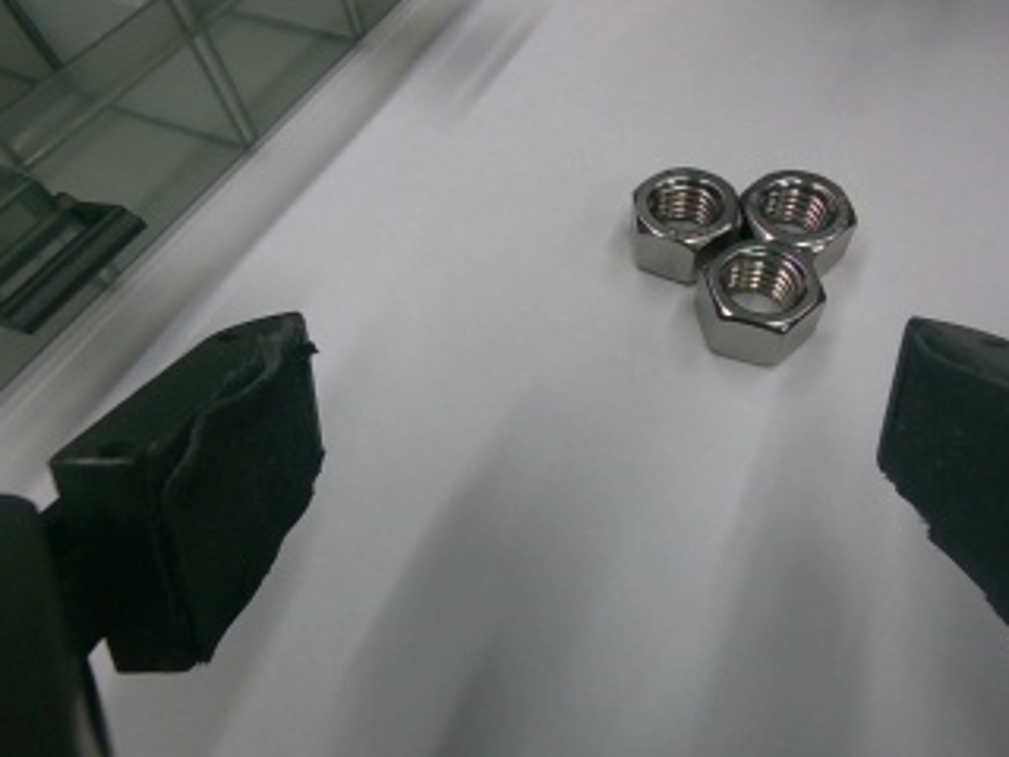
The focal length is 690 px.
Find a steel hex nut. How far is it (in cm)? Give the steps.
Position in the image: (799, 212)
Opposite edges: (751, 187), (848, 238)
Size in the image = √((848 − 751)² + (238 − 187)²) = 110 px
True size ≈ 2.2 cm
Depth = focal length × true size ÷ size in the image = 690 × 2.2 ÷ 110 = 13.8 cm
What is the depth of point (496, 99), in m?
0.180
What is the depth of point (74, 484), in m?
0.062
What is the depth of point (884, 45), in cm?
18.2
